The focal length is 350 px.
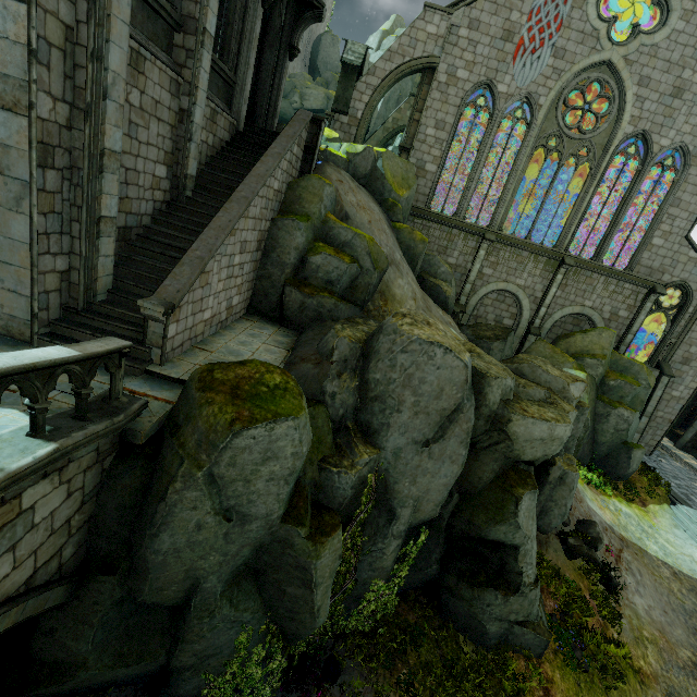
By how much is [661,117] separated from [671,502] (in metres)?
21.0

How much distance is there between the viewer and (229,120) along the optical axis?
11.9 metres

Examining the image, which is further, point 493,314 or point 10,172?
point 493,314

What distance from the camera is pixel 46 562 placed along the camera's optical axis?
4926mm

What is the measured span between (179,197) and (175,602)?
983cm

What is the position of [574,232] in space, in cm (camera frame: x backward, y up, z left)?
(-2053, 683, -1331)

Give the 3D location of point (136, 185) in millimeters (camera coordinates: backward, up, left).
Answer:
(-8547, 3993, 5195)

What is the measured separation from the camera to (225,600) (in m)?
6.59

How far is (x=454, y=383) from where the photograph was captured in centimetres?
817

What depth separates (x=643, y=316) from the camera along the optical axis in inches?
838

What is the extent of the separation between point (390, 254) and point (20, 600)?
13.9 metres

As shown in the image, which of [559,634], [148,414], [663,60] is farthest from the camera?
[663,60]

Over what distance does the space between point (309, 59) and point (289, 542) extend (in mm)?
59717

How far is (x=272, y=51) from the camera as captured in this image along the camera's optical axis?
14414 millimetres

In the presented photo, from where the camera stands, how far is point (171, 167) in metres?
9.63

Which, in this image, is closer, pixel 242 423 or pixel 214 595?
pixel 242 423

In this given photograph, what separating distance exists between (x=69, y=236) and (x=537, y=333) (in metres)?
22.8

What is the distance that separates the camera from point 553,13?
17578mm

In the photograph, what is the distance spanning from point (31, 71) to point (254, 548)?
8.90 metres

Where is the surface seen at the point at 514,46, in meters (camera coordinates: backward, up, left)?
(-18.12, 15.72, -8.64)

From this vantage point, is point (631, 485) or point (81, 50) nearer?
point (81, 50)

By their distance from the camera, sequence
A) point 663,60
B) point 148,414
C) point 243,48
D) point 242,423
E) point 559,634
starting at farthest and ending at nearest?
point 663,60 > point 243,48 > point 559,634 > point 148,414 > point 242,423

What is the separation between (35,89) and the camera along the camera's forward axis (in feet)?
18.5
